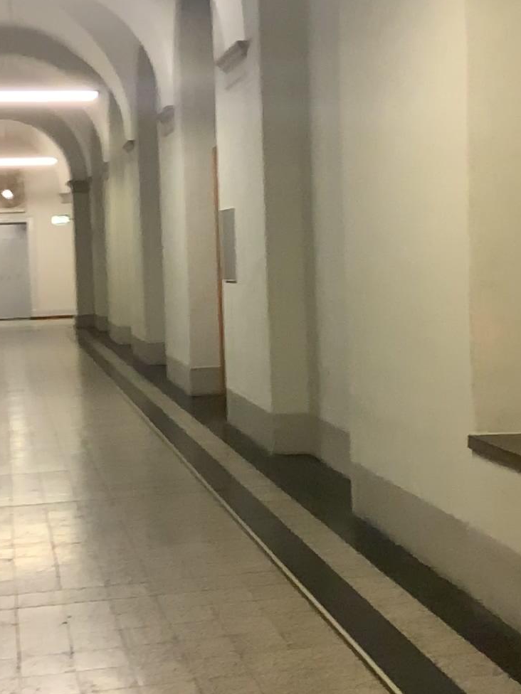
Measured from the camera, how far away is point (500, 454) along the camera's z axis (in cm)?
444

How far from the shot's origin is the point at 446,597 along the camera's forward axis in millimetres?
4780

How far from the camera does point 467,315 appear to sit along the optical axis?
4835 millimetres

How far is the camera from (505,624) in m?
4.39

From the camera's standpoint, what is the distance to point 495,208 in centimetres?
475
